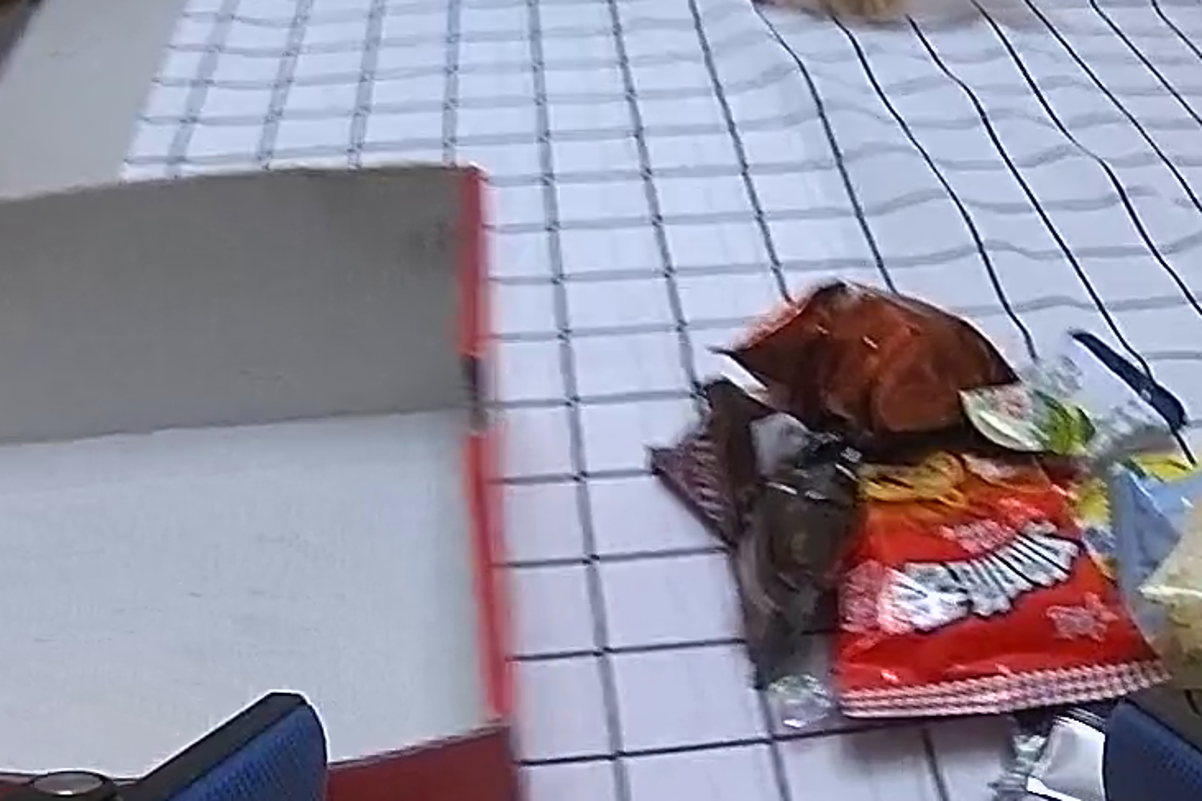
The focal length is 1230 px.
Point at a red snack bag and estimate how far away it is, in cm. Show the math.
Position in the image: (972, 595)
Edges: (842, 585), (1110, 579)
Apparent size = sqrt((1110 - 842)^2 + (585 - 579)^2) = 268 px
True size ≈ 8.4 cm
Distance from the camera = focal length * true size / apparent size = 1230 * 8.4 / 268 = 38.6 cm
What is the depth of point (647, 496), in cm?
43.1
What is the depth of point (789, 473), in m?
0.383
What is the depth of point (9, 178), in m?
0.555
